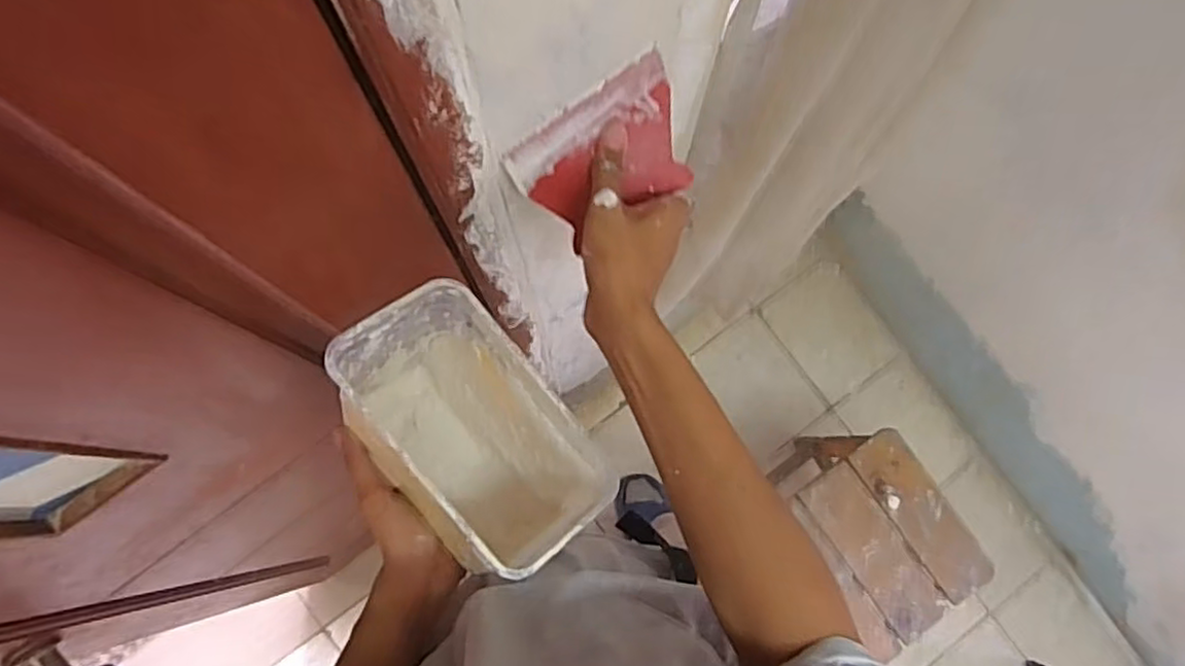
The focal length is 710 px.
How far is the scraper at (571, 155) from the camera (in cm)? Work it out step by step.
Opposite edges: (515, 186), (669, 83)
Actual size ≈ 13.1 cm
Size in the image = sqrt((669 - 515)^2 + (186 - 83)^2) = 185 px
Distance = focal length * actual size / size in the image = 710 * 13.1 / 185 = 50.3 cm
